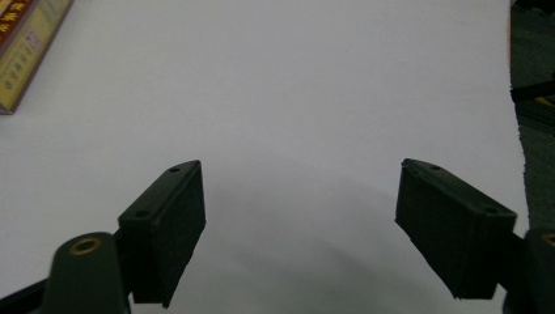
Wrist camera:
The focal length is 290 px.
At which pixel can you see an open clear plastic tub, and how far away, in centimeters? can't see any open clear plastic tub
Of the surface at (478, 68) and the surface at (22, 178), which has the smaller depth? surface at (22, 178)
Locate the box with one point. (25, 45)
